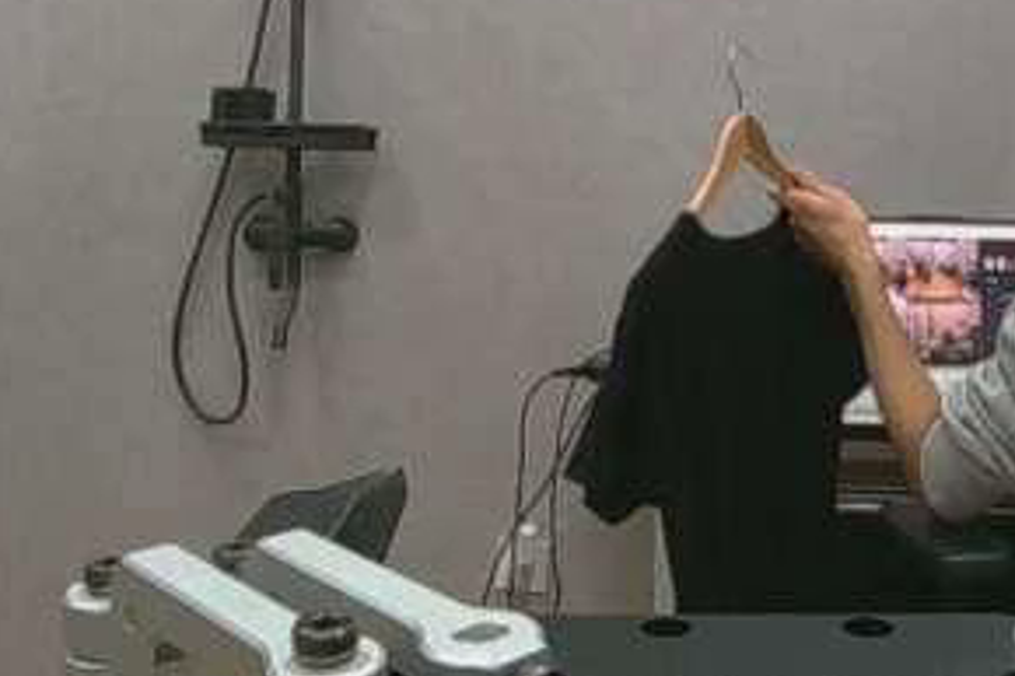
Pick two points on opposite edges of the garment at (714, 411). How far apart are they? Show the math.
True size ≈ 24.8 cm
Edge pixels: (598, 397), (837, 427)
Apparent size = sqrt((837 - 598)^2 + (427 - 397)^2) = 241 px
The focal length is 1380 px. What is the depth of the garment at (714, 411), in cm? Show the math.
Depth = focal length * true size / apparent size = 1380 * 24.8 / 241 = 142.0 cm
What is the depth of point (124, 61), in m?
2.389
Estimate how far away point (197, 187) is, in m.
2.381
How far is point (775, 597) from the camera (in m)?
1.369
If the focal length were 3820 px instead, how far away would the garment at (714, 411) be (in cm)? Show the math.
Depth = focal length * true size / apparent size = 3820 * 24.8 / 241 = 393.1 cm
